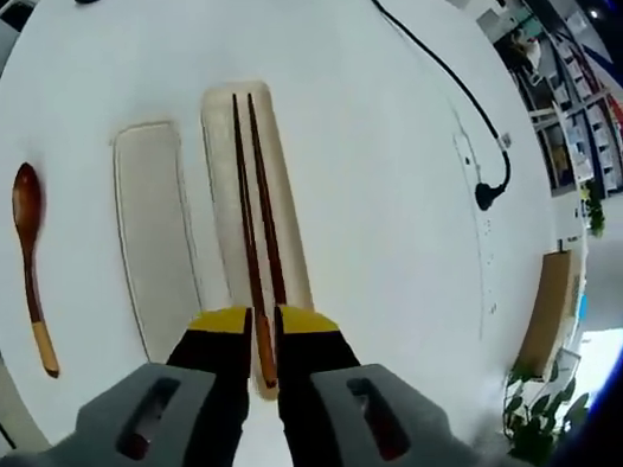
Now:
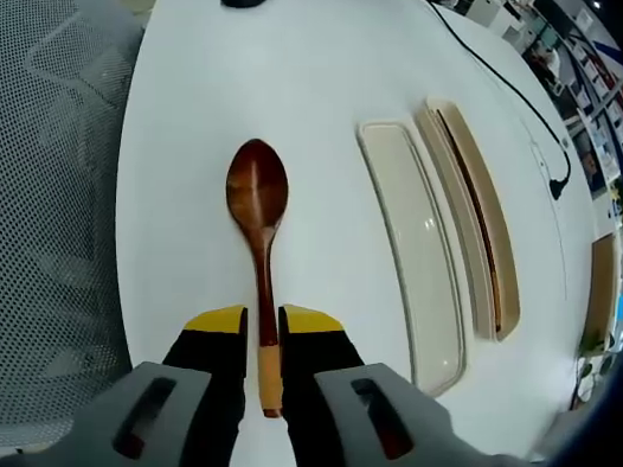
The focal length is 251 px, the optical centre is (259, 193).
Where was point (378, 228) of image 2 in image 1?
[109, 239]
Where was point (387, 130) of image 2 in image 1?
[153, 129]
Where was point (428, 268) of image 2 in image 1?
[163, 289]
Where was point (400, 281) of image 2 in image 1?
[130, 295]
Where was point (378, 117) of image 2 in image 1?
[150, 114]
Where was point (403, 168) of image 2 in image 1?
[154, 175]
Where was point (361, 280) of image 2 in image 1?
[91, 285]
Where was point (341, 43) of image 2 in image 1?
[162, 24]
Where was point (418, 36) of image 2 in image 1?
out of view
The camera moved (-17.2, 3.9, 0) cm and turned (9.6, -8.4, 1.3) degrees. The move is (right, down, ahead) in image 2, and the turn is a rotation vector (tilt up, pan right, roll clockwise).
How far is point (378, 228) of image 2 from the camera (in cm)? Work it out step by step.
Match in image 1: (109, 239)
Lens distortion: too large to triangulate
Depth ≈ 16.6 cm
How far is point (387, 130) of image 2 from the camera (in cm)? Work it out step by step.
Match in image 1: (153, 129)
Lens distortion: too large to triangulate
Depth ≈ 19.8 cm
